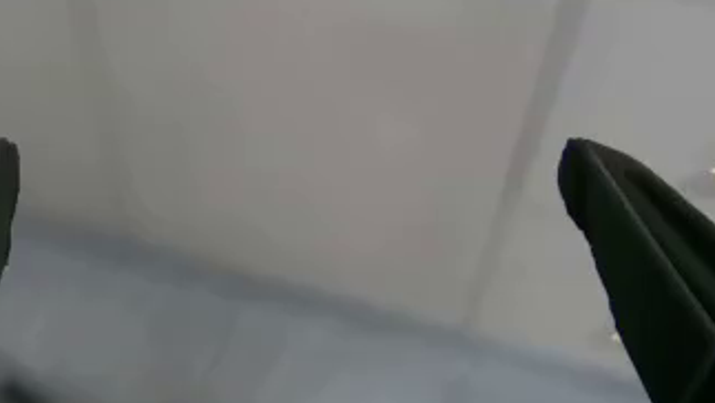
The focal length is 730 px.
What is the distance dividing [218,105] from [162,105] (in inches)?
2.59

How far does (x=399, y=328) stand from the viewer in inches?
35.65

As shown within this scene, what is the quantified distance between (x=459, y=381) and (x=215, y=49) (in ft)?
1.60

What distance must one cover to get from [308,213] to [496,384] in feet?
1.02

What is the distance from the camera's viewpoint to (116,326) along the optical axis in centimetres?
90.1

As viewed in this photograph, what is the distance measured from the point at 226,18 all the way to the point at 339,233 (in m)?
0.28

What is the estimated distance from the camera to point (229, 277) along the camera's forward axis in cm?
91.6

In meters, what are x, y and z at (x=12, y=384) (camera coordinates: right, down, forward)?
(-0.422, 0.226, 0.842)

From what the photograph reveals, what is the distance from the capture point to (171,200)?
0.82 meters

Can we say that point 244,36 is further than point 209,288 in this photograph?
No

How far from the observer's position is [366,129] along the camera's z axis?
666 mm

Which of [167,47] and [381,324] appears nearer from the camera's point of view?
[167,47]

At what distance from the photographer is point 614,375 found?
88.9cm

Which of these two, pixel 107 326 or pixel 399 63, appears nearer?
pixel 399 63

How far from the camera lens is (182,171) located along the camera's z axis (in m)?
0.78

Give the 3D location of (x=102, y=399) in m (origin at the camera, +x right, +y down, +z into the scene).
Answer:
(-0.306, 0.239, 0.844)

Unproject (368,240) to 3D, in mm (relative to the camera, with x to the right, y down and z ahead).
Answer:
(8, 41, 788)

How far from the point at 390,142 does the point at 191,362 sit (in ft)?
1.32

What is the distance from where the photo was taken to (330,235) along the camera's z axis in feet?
2.63

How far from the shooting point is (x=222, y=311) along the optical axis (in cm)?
92.6

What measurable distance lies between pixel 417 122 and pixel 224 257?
34.8cm
